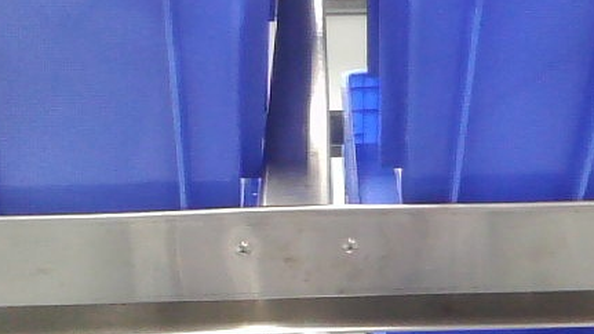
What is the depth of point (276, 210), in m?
0.357
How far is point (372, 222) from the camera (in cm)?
35.8
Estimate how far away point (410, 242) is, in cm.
36.5
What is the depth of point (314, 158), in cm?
39.1
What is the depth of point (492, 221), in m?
0.359
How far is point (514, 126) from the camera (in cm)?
34.3
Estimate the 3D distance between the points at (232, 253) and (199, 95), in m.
0.093
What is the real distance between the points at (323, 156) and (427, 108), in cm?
8.2
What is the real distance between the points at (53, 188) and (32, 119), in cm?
4.3
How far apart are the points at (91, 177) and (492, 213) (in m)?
0.211
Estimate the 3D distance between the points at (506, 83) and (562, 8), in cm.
4.4
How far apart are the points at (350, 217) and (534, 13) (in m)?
0.139
